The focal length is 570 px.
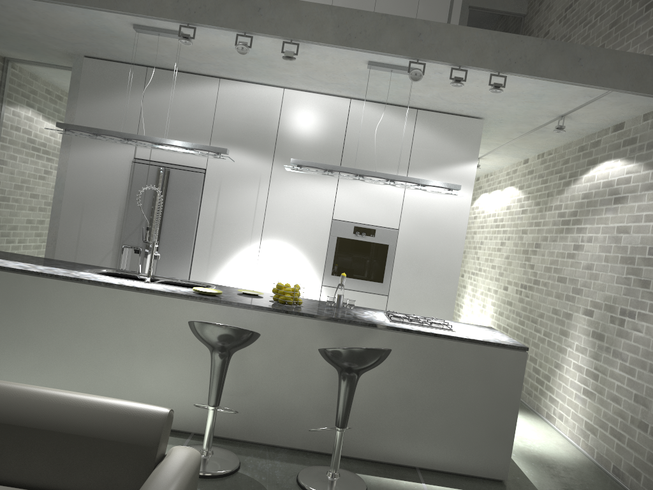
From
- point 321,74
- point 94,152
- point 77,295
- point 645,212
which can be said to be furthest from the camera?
point 94,152

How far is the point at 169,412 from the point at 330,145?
3.94 meters

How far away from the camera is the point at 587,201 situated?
5668mm

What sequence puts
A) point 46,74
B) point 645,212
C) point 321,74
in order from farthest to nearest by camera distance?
point 46,74, point 321,74, point 645,212

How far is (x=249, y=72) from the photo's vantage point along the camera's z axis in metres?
5.52

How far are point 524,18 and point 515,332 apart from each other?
4.98 metres

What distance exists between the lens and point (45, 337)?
3991 mm

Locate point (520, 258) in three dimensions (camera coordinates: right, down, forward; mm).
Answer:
(2516, 178, 7328)

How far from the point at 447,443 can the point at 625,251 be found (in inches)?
90.8

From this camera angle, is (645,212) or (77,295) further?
(645,212)

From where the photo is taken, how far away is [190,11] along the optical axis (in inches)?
171

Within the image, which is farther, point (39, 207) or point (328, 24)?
point (39, 207)

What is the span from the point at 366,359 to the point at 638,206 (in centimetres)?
292

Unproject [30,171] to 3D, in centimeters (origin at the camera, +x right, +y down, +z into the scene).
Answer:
(-341, -84, 651)

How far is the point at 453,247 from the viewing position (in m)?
5.89

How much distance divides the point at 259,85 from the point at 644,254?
3.90 meters

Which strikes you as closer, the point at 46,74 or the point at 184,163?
the point at 184,163

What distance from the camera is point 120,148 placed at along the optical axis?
5.87 m

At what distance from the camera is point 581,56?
4.36 metres

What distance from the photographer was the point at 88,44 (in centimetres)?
544

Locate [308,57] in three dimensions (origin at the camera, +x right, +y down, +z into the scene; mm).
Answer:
(-147, -1578, 4751)

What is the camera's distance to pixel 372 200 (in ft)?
19.3

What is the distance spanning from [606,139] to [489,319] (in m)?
3.49
